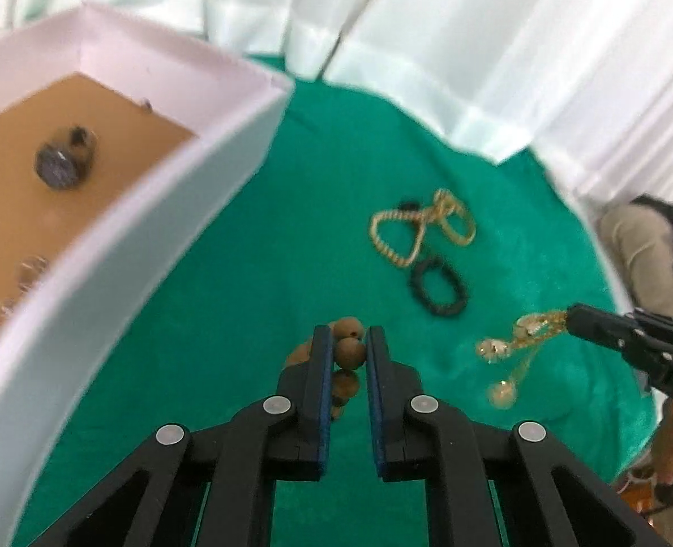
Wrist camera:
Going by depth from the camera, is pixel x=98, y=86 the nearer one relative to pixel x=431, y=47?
yep
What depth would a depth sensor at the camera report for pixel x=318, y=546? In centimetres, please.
20.4cm.
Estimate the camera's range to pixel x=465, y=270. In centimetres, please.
I'd say 41.2cm.
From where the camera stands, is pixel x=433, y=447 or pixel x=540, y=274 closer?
Pixel x=433, y=447, it seems.
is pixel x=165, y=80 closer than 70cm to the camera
yep
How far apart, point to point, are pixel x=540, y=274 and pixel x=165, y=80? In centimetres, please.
About 58.8cm.
